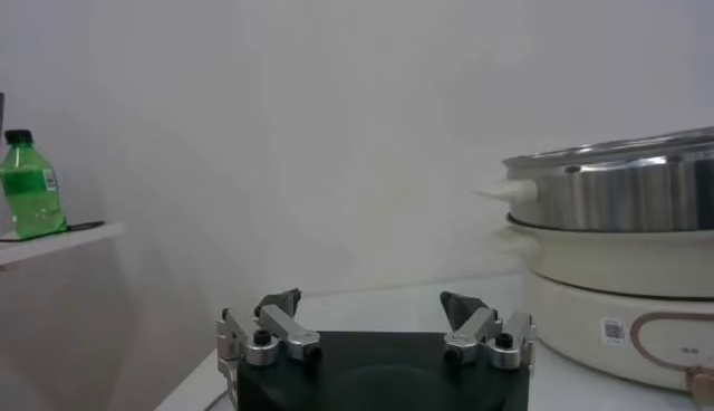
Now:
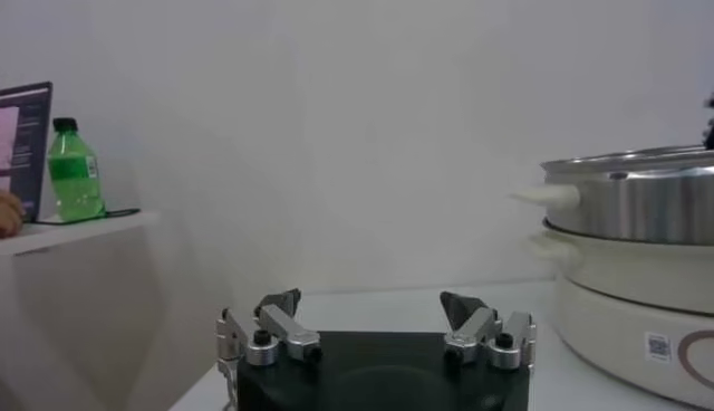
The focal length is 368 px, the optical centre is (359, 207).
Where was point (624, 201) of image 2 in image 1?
[578, 193]
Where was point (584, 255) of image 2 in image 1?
[544, 247]
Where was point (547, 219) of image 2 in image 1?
[510, 214]
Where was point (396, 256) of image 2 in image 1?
[370, 256]
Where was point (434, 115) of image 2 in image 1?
[401, 116]
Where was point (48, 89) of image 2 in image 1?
[1, 99]
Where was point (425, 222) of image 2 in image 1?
[397, 222]
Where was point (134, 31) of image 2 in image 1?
[91, 38]
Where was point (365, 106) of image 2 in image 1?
[332, 109]
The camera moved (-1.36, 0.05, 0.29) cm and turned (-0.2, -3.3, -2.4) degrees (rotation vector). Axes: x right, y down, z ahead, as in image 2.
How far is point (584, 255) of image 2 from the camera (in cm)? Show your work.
Match in image 1: (544, 247)
Lens distortion: small
Without the rotation = (544, 247) rotated by (0.2, 3.3, 2.4) degrees = (569, 255)
Parallax in x = 569 − 584 = -15 px
Pixels from centre = 569 − 359 = 210 px
Depth = (focal length × move right − pixels from centre × move ahead) / parallax = (368 × (-1.36) − 210 × 0.29) / (-15) = (-500.48 − 60.9) / (-15) = -561.38 / (-15) = 37.4 cm
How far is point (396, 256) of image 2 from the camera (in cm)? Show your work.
Match in image 1: (370, 256)
Lens distortion: small
Without the rotation = (370, 256) rotated by (0.2, 3.3, 2.4) degrees = (389, 256)
Parallax in x = 389 − 396 = -7 px, too small to triangulate
Depth ≈ 70.5 cm
